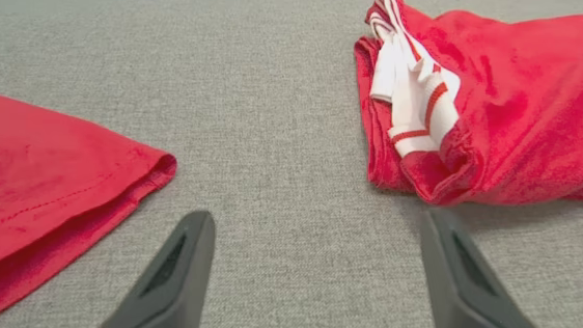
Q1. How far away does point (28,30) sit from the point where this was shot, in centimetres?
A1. 34.8

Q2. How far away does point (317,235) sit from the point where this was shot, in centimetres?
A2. 19.2

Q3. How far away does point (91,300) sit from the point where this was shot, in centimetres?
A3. 17.2

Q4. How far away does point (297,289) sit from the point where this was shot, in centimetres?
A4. 17.4

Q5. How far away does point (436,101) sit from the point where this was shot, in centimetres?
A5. 17.6

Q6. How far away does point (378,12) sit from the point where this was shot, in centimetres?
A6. 29.1

